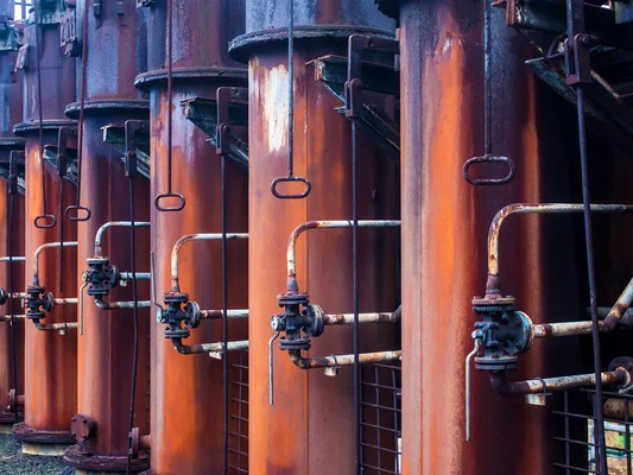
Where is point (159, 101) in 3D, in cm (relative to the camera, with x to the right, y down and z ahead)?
(-114, -99, 732)

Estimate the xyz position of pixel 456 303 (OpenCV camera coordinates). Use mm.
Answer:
(595, 280, 4275)

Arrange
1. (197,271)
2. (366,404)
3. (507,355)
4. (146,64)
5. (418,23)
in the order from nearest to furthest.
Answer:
1. (507,355)
2. (418,23)
3. (366,404)
4. (197,271)
5. (146,64)

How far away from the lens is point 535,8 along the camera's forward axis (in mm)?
3965

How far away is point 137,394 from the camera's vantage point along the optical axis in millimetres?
8347

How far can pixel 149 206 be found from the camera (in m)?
8.68

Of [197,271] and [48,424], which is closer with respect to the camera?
[197,271]

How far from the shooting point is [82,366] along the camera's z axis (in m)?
8.62

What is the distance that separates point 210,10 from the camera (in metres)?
7.04

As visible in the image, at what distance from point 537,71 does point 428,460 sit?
1.71 metres

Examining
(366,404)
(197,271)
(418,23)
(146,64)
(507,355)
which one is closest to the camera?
(507,355)

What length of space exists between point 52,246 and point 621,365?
21.1ft

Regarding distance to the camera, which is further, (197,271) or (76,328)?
(76,328)

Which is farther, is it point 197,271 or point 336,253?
point 197,271

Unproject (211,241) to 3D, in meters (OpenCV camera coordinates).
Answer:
(-0.72, 0.03, 6.97)

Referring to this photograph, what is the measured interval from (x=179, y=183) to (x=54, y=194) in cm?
326

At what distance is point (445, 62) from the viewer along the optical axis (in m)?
4.35

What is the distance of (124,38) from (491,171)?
5.09 m

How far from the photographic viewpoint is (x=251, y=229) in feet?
19.8

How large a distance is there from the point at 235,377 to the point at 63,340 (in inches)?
126

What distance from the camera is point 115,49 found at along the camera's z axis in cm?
852

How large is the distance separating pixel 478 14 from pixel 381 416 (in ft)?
8.94

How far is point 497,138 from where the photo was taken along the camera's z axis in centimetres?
426
